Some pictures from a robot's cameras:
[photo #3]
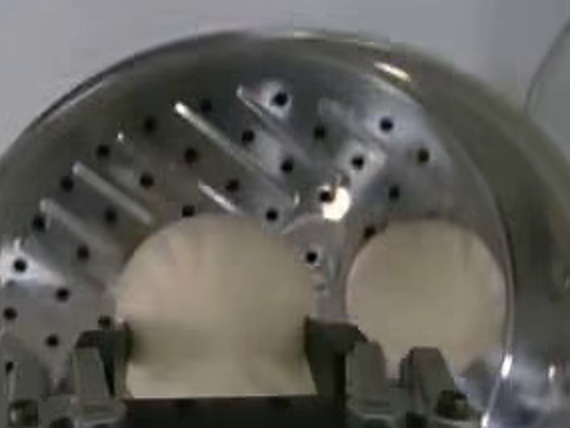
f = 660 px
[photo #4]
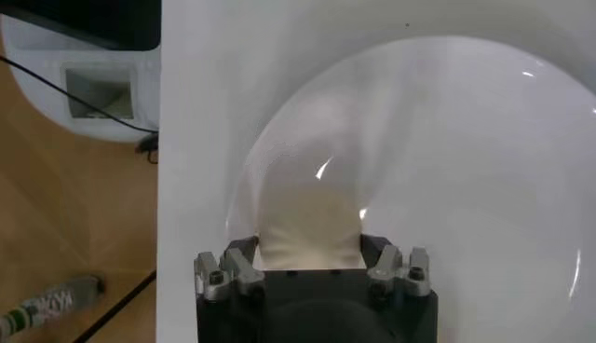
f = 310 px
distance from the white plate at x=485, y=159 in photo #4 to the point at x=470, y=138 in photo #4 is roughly 2 centimeters
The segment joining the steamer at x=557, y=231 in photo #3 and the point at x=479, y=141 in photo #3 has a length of 5 centimeters.
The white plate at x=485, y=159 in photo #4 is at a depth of 25 centimeters.
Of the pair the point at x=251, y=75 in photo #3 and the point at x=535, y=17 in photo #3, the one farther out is the point at x=535, y=17 in photo #3.
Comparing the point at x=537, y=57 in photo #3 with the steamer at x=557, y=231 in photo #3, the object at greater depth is the point at x=537, y=57 in photo #3.
